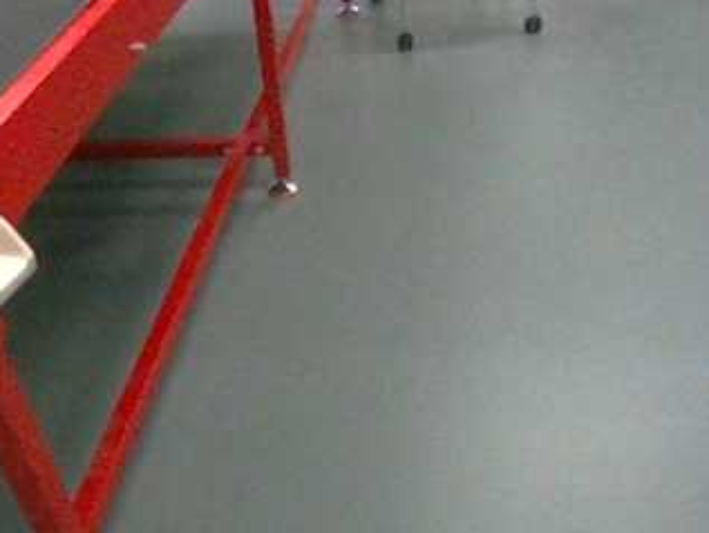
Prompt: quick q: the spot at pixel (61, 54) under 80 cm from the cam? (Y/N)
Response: N

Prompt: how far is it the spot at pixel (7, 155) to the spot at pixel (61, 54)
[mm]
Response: 187

